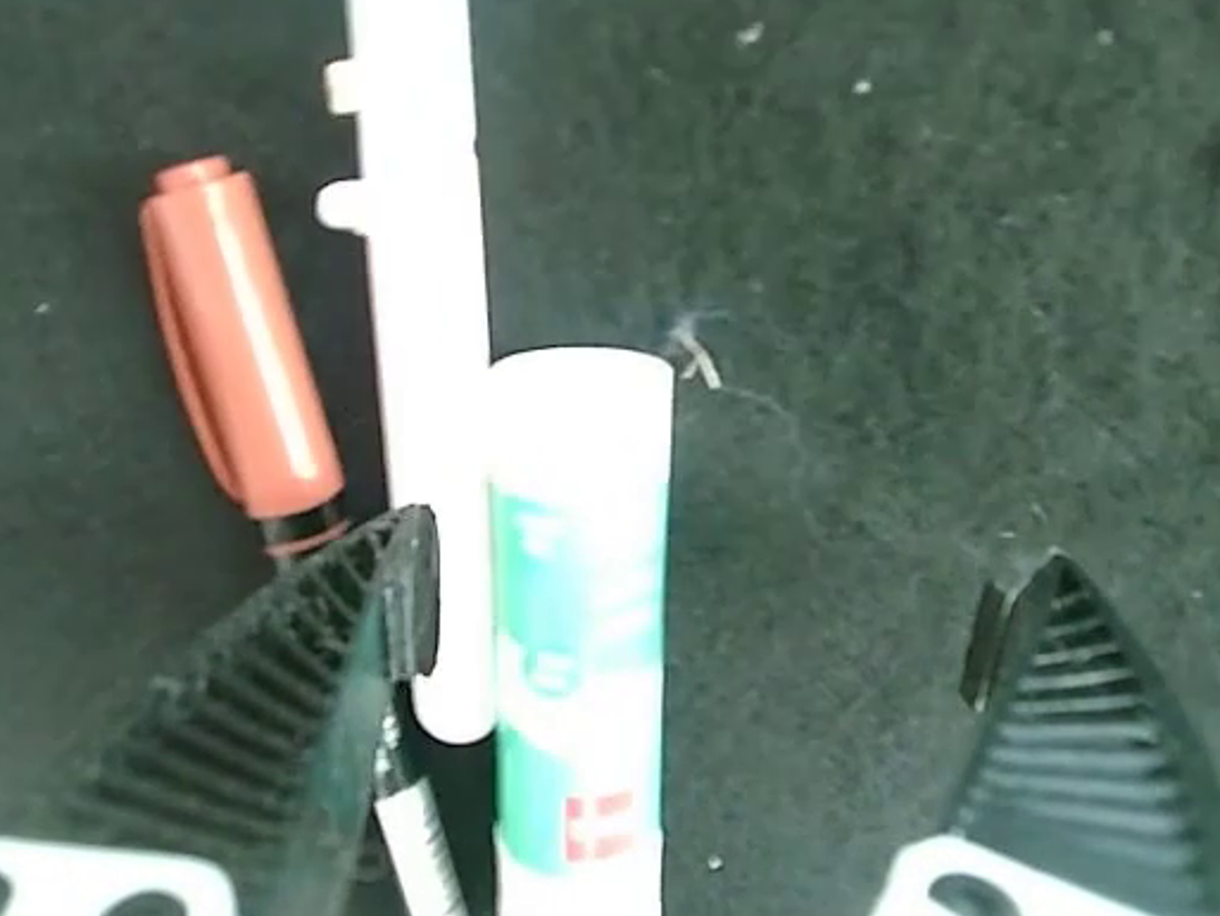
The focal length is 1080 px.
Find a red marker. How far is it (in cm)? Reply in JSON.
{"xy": [239, 360], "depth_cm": 14.4}
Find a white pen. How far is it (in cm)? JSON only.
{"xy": [414, 222], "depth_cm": 13.3}
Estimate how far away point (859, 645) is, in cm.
15.6
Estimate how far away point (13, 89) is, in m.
0.148
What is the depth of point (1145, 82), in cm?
13.8
